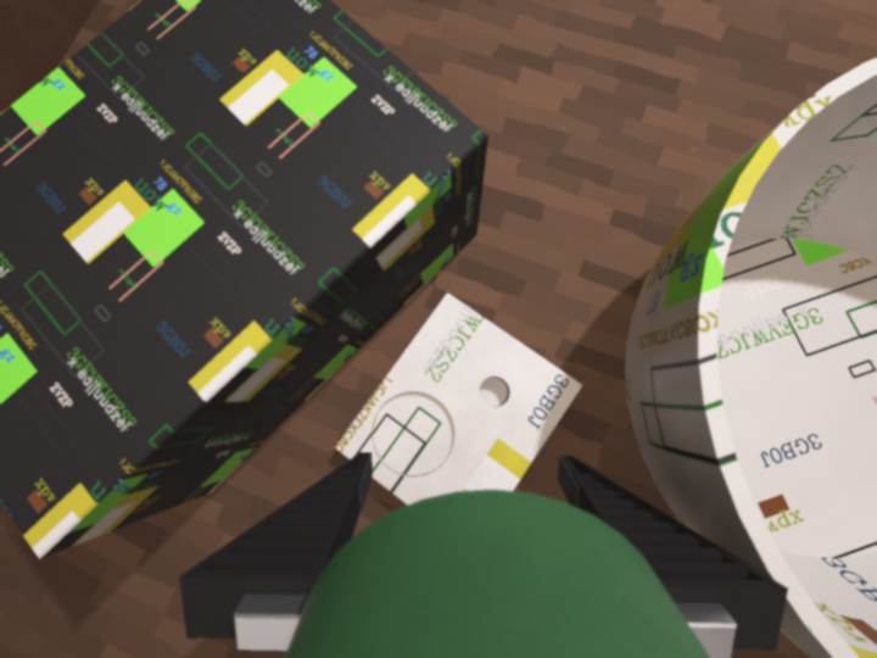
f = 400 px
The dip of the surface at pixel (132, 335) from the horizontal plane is 0°.
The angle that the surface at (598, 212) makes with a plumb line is 90°.
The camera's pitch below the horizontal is 80°.
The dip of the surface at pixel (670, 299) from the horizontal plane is 88°.
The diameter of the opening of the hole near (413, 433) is 3.8 cm.
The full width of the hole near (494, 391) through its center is 1.4 cm.
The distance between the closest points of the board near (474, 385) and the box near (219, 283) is 1.4 cm.
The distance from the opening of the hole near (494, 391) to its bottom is 1.1 cm.
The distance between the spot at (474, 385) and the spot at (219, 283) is 11.1 cm.
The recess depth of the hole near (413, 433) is 0.3 cm.
